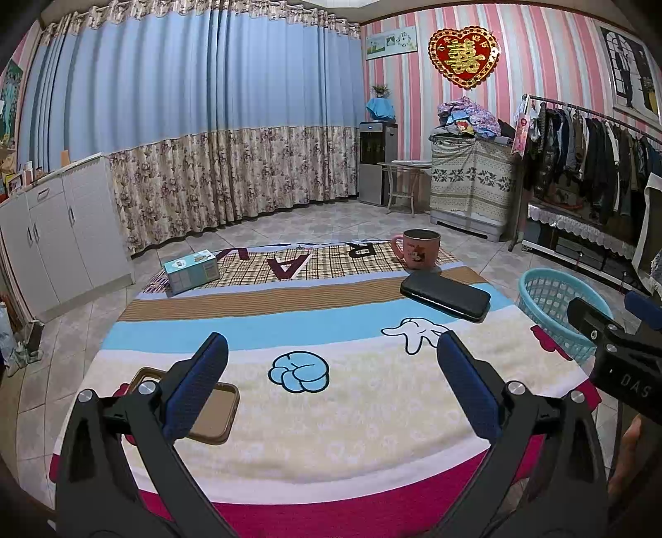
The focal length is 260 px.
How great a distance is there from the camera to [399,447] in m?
0.183

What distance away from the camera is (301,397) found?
0.802 feet

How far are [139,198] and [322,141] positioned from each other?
2.046 m

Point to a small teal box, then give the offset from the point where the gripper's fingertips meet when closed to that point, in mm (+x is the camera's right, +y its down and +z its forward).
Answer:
(193, 269), offset (-266, -23, 313)

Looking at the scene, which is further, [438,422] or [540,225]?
[540,225]

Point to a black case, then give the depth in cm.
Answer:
[445,296], 38.4 cm

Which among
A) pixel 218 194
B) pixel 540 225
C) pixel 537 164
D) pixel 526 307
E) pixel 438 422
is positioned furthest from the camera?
pixel 218 194

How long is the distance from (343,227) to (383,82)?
2069mm

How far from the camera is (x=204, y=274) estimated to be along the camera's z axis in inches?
18.21

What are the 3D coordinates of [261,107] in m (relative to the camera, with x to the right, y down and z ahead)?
(-0.695, -1.555, 2.153)

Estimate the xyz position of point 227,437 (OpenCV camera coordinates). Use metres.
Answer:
(-0.101, 0.170, 0.193)

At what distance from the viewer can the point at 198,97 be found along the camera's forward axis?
170.7 cm

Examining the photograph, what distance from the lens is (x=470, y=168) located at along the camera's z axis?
185.6cm

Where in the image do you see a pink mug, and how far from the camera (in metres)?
(418,248), 0.471 metres

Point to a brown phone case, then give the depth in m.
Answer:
(215, 414), 0.214 m

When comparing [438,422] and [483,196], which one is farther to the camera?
[483,196]

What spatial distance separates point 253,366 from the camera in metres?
0.284

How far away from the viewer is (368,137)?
278.4 cm

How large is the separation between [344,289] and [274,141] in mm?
2437

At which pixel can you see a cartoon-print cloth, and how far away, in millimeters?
(331,414), 224 millimeters

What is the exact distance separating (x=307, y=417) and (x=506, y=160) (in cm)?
222.1

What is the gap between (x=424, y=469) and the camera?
0.518 feet

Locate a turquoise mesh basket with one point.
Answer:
[555,311]
